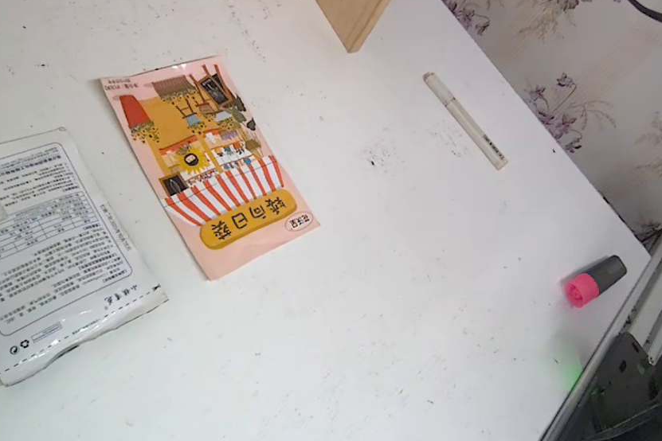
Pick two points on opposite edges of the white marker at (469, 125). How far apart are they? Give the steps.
Physical span ≈ 13.4 cm
Opposite edges: (426, 73), (504, 167)
Apparent span = √((504 − 426)² + (167 − 73)²) = 122 px
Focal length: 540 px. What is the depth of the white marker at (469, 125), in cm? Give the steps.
Distance = focal length × physical span / apparent span = 540 × 13.4 / 122 = 59.3 cm
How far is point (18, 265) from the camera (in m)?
0.342
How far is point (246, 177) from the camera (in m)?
0.447
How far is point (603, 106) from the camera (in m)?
0.719
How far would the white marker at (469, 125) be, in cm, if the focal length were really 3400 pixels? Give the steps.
Distance = focal length × physical span / apparent span = 3400 × 13.4 / 122 = 373.4 cm
